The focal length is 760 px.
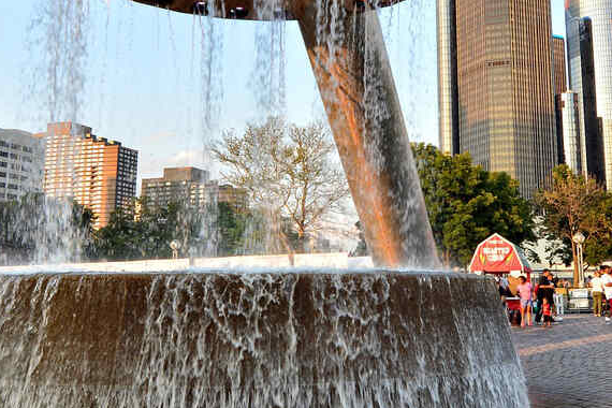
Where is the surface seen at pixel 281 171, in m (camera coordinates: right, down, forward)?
(-0.74, -1.14, 25.90)

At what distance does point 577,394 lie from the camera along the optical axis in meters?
9.01

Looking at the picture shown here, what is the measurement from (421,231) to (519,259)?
14786 millimetres

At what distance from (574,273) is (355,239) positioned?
69.3ft

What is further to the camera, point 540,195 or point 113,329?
point 540,195

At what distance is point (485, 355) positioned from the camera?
5769mm

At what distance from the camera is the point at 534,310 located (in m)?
26.3

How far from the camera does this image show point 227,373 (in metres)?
4.68

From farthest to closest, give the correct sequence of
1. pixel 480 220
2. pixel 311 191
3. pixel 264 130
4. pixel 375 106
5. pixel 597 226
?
pixel 597 226 → pixel 480 220 → pixel 311 191 → pixel 264 130 → pixel 375 106

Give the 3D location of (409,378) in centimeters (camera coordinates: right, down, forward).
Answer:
(70, 115, 508)

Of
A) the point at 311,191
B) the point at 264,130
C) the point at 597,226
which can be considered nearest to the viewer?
the point at 264,130

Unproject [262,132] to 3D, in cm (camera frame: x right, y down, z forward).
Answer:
(-105, -184, 1938)

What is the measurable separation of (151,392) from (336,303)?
1.22 meters

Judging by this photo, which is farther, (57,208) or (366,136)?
(57,208)

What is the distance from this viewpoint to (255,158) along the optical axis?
2654 cm

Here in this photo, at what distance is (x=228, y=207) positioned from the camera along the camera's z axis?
4961 cm

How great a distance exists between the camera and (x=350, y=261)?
23.1 m

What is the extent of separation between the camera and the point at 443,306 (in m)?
5.43

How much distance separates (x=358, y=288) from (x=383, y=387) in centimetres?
65

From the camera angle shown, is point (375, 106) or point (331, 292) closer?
point (331, 292)

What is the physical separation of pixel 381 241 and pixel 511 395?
5.83 meters

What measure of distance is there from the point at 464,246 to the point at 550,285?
26974 millimetres

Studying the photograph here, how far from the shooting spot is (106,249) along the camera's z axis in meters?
63.5
